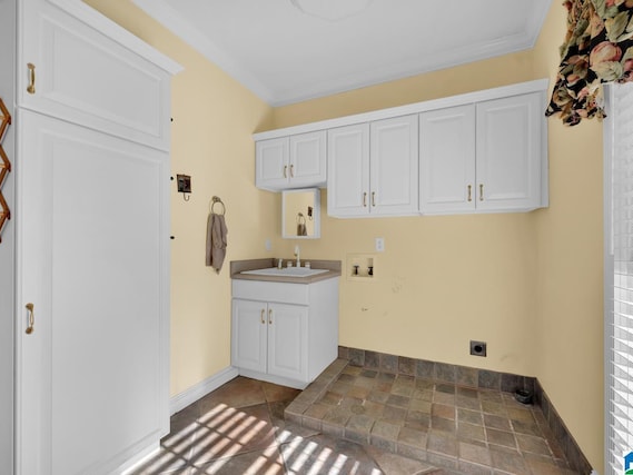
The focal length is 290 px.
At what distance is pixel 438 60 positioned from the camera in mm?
2379

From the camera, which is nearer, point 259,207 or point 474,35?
point 474,35

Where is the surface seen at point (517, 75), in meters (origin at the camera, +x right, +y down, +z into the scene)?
(1.58, -1.27, 2.17)

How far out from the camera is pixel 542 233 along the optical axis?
6.36 feet

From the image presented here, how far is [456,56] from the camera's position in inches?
90.8

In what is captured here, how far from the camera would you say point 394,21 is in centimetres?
201

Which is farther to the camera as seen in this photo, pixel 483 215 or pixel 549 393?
pixel 483 215

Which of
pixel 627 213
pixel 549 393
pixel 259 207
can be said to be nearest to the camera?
pixel 627 213

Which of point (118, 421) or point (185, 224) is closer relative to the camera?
point (118, 421)

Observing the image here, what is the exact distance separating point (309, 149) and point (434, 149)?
107 centimetres

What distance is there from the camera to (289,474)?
1538mm

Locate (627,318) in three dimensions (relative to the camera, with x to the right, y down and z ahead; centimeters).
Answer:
(121, 31, 105)

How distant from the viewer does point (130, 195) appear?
1.58 m

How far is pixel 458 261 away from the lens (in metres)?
2.32

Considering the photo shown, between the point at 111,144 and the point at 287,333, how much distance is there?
1718mm

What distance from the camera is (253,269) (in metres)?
2.84

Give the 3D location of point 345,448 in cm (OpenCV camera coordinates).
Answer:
(18, 127, 172)

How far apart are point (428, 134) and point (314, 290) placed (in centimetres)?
151

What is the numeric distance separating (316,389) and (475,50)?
298 cm

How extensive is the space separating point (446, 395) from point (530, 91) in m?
2.23

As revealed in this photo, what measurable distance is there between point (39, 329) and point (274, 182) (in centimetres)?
193

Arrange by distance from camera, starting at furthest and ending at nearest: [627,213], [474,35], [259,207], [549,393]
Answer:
[259,207], [474,35], [549,393], [627,213]

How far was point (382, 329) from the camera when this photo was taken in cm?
261
